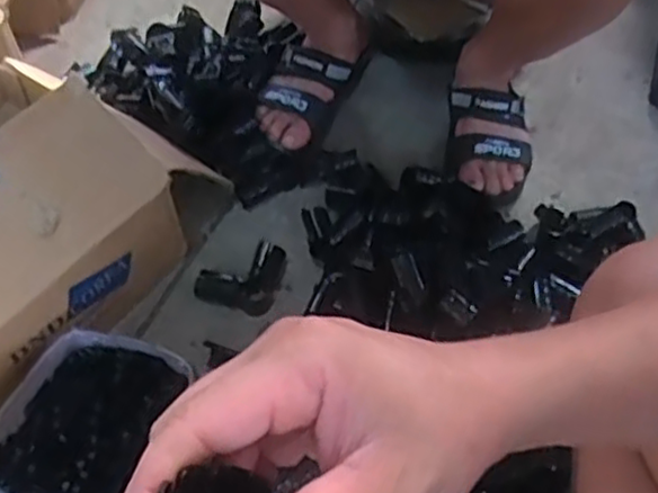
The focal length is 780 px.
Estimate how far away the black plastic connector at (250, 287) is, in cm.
88.7
